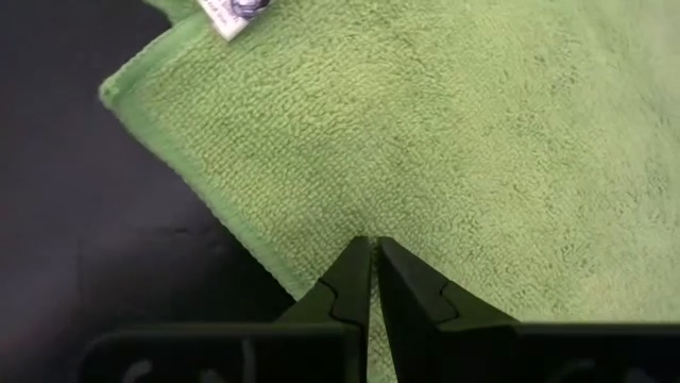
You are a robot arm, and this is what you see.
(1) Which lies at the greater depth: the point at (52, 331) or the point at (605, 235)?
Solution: the point at (605, 235)
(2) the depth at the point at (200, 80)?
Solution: 0.093 m
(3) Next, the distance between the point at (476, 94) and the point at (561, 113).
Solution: 0.037 m
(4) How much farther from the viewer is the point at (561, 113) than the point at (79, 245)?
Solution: 0.034 m
